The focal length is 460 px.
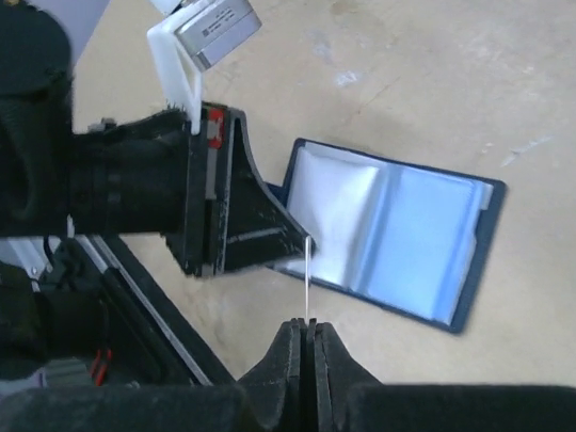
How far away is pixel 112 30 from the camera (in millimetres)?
534

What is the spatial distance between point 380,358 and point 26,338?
265mm

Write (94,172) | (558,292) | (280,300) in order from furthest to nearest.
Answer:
(280,300) > (558,292) > (94,172)

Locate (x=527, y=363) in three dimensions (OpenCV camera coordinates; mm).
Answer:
(147, 90, 271)

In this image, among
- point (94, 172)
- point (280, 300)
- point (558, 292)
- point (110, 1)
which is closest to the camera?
point (94, 172)

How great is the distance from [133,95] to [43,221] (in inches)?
11.75

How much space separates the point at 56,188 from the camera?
22.1 cm

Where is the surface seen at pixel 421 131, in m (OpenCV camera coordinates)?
(0.096, -0.060, 0.327)

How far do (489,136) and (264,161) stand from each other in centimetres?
18.1

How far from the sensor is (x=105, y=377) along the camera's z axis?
0.449 m

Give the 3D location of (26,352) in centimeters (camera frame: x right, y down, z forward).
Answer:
(-19.8, 10.4, 35.8)

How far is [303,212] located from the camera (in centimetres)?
35.9

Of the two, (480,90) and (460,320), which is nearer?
(460,320)

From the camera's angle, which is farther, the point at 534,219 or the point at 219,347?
the point at 219,347

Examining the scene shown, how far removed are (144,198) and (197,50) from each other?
0.265 feet

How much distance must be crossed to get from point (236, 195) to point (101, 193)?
0.245 ft

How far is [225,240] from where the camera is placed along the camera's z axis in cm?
27.6

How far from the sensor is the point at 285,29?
0.405m

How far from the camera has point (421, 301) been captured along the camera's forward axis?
30.1 cm

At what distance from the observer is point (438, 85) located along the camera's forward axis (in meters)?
0.326

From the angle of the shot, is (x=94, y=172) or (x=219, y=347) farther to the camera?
(x=219, y=347)

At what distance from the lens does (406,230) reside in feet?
1.029

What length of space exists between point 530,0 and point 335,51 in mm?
144
